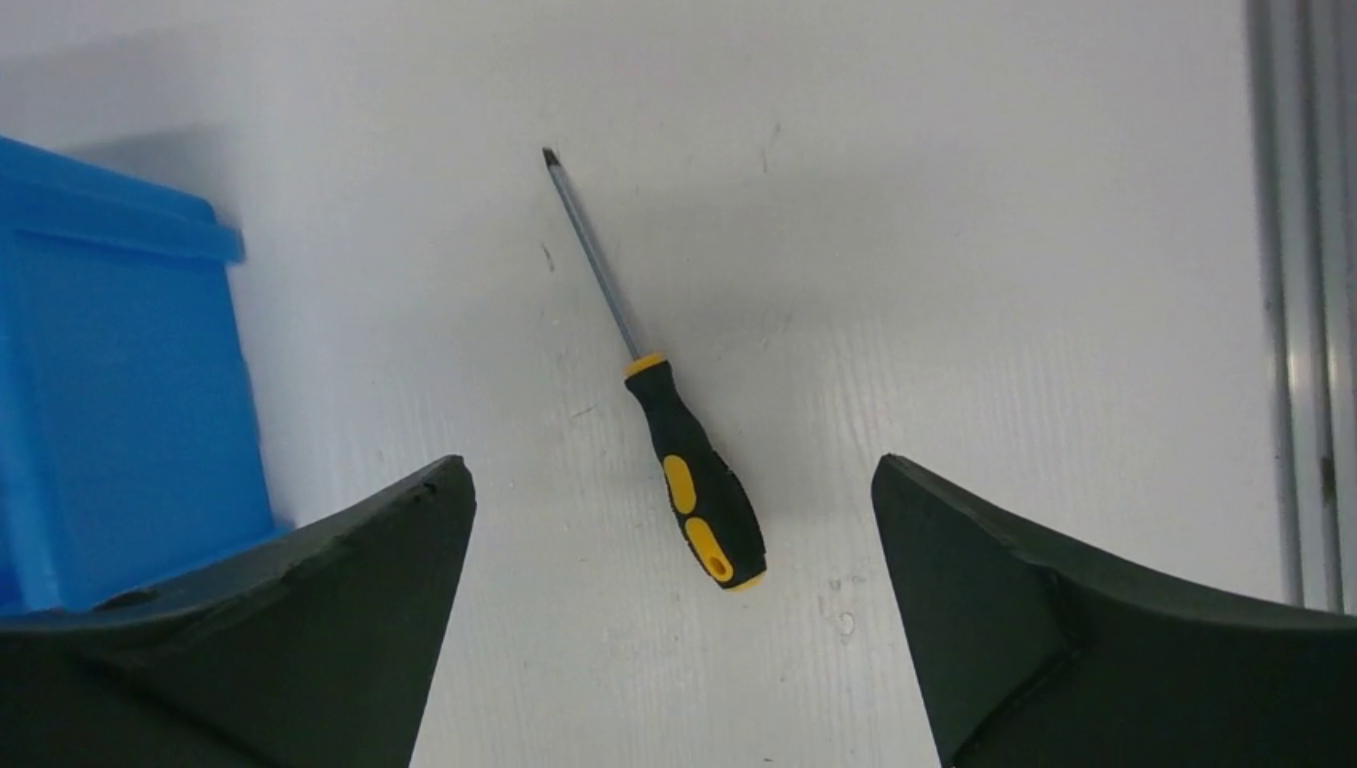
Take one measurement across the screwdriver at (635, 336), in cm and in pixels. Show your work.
True size ≈ 19.8 cm
Edge pixels: (553, 151), (746, 587)
Size in the image = √((746 − 553)² + (587 − 151)²) = 477 px
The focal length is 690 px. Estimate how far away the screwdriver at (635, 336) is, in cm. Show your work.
Distance from the camera = focal length × true size ÷ size in the image = 690 × 19.8 ÷ 477 = 28.6 cm
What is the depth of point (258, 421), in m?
0.312
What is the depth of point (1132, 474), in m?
0.286
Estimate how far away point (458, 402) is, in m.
0.304
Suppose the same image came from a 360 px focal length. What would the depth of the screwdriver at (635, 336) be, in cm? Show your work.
Distance from the camera = focal length × true size ÷ size in the image = 360 × 19.8 ÷ 477 = 14.9 cm
